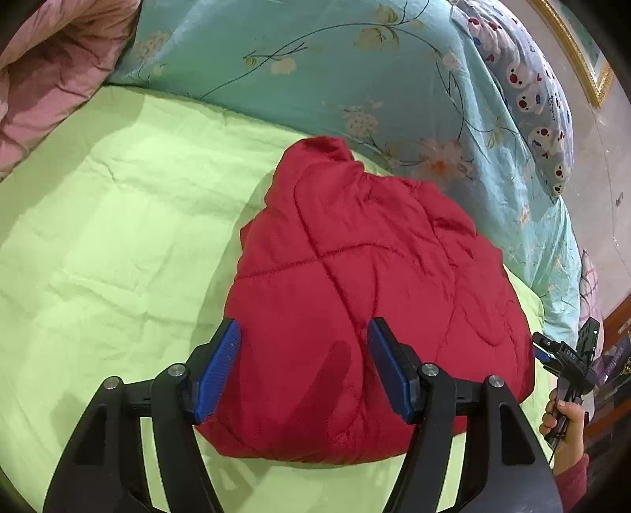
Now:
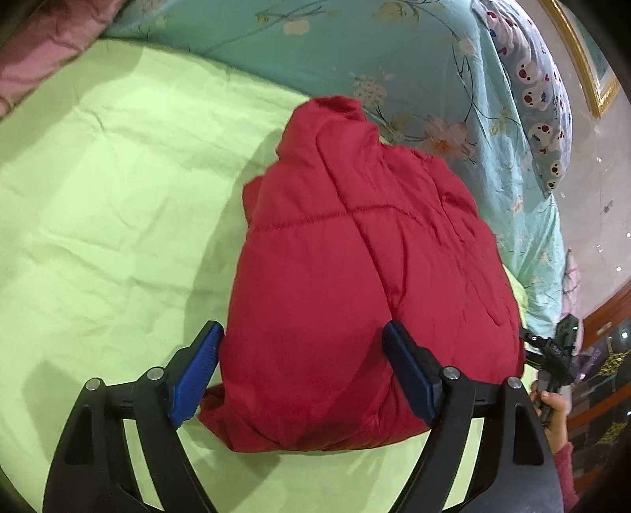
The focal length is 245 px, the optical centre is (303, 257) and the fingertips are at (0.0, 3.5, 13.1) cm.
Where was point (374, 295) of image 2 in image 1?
[342, 330]
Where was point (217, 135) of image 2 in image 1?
[216, 182]
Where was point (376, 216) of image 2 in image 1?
[346, 257]
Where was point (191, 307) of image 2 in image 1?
[195, 338]
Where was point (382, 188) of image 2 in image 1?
[358, 228]
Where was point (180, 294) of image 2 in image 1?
[187, 327]
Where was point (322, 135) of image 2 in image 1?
[300, 183]
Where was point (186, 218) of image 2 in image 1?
[191, 260]
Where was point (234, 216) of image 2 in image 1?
[232, 257]
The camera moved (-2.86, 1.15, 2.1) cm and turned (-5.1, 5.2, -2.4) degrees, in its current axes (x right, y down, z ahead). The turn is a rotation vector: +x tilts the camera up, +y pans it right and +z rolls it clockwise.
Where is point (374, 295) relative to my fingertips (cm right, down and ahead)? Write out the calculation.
Match in image 1: (342, 330)
Lens distortion: small
With the camera's turn undone = (342, 330) rotated by (5.1, -5.2, 2.4) degrees = (316, 307)
Shift in x = 316 − 374 = -58 px
Pixels from centre = 316 − 303 = 13 px
Depth = (focal length × move right − pixels from centre × move ahead) / shift = (245 × (-2.86) − 13 × 2.1) / (-58) = (-700.7 − 27.3) / (-58) = -728 / (-58) = 12.6 cm
Right of the camera ≈ 3.8 cm
Down from the camera ≈ 2.0 cm
Offset = (right, down, depth) − fingertips = (3.8, 2.0, 12.6) − (0.0, 3.5, 13.1) = (3.8, -1.5, -0.5) cm
Between the fingers? maybe
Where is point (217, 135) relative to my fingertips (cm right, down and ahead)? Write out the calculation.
Match in image 1: (216, 182)
Lens distortion: too large to triangulate
Depth by eye ≈ 21.3 cm
Right of the camera ≈ -8.6 cm
Down from the camera ≈ -12.3 cm
Offset = (right, down, depth) − fingertips = (-8.6, -12.3, 21.3) − (0.0, 3.5, 13.1) = (-8.6, -15.8, 8.2) cm
Between the fingers? no
